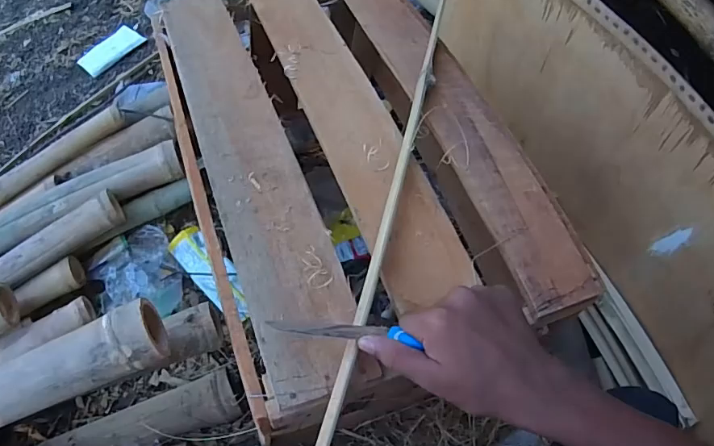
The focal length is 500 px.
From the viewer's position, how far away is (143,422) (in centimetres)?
67.6

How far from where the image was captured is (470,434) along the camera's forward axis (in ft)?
2.19

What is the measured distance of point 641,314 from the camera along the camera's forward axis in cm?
72.8

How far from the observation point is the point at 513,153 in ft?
1.78

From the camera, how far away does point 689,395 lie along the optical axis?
63.7 centimetres

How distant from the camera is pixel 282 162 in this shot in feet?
1.58

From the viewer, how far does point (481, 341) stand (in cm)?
31.9

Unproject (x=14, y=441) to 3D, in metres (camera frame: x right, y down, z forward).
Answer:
(-0.658, 0.405, 0.718)

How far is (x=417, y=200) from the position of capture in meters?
0.48

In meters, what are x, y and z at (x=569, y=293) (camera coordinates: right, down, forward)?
(0.210, 0.061, 0.453)

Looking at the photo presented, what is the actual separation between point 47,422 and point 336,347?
72.5 centimetres

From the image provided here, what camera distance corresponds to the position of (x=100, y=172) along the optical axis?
839mm

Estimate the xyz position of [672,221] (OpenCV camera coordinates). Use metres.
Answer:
(0.481, -0.024, 0.643)
